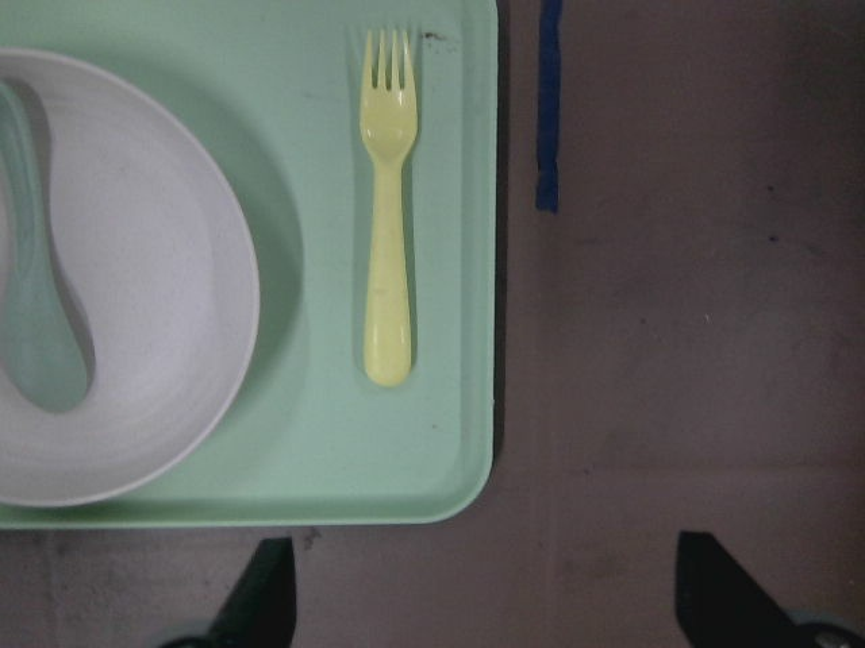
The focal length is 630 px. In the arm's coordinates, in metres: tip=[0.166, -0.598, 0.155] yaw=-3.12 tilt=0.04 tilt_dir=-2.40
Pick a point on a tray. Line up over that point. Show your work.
Tray: at (316, 446)
Spot straight below the gripper: (454, 419)
Error right in the image ≈ -0.067 m
Error up in the image ≈ -0.011 m
Image right, in the arm's axes = (cos(yaw), sin(yaw)) = (cos(-3.12), sin(-3.12)) = (-1.000, -0.022)
Image up, in the arm's axes = (-sin(yaw), cos(yaw)) = (0.022, -1.000)
Move = error right × image right + error up × image up = -0.067 × (-1.000, -0.022) + (-0.011) × (0.022, -1.000) = (0.067, 0.012) m
Goal = tip + move = (0.166, -0.598) + (0.067, 0.012) = (0.233, -0.586) m
Distance to move = √(0.067² + 0.012²) = 0.068 m
Lined up before moving (within 0.02 m)? 0.068 ≥ 0.02, so no
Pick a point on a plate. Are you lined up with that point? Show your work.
Plate: at (154, 253)
Spot straight below the gripper: (454, 419)
Error right in the image ≈ -0.136 m
Error up in the image ≈ 0.084 m
Image right, in the arm's axes = (cos(yaw), sin(yaw)) = (cos(-3.12), sin(-3.12)) = (-1.000, -0.022)
Image up, in the arm's axes = (-sin(yaw), cos(yaw)) = (0.022, -1.000)
Move = error right × image right + error up × image up = -0.136 × (-1.000, -0.022) + 0.084 × (0.022, -1.000) = (0.138, -0.081) m
Goal = tip + move = (0.166, -0.598) + (0.138, -0.081) = (0.304, -0.679) m
Distance to move = √(0.138² + (-0.081)²) = 0.160 m
Lined up (within 0.02 m)? 0.160 ≥ 0.02, so no
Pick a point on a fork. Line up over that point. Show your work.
Fork: at (388, 104)
Spot straight below the gripper: (454, 419)
Error right in the image ≈ -0.027 m
Error up in the image ≈ 0.149 m
Image right, in the arm's axes = (cos(yaw), sin(yaw)) = (cos(-3.12), sin(-3.12)) = (-1.000, -0.022)
Image up, in the arm's axes = (-sin(yaw), cos(yaw)) = (0.022, -1.000)
Move = error right × image right + error up × image up = -0.027 × (-1.000, -0.022) + 0.149 × (0.022, -1.000) = (0.030, -0.148) m
Goal = tip + move = (0.166, -0.598) + (0.030, -0.148) = (0.196, -0.746) m
Distance to move = √(0.030² + (-0.148)²) = 0.151 m
Lined up before moving (within 0.02 m)? 0.151 ≥ 0.02, so no
